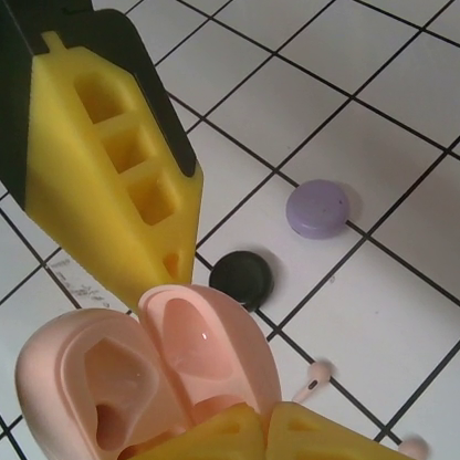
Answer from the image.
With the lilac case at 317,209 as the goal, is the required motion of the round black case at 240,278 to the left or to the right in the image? right
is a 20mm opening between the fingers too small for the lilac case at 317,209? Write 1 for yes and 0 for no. 1
